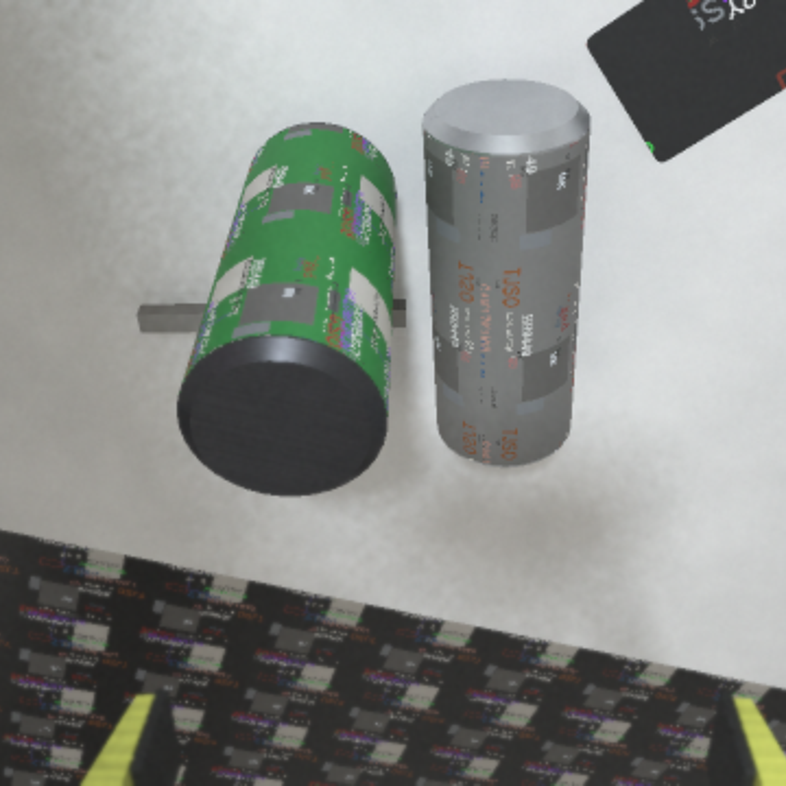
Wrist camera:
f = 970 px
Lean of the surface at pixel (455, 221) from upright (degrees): 48°
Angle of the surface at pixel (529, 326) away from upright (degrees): 76°
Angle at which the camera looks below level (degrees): 51°
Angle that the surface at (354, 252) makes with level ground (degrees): 90°
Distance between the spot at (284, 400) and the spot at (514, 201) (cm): 10 centimeters
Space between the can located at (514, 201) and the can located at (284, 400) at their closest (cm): 1 centimeter
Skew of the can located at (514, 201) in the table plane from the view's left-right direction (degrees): 86°
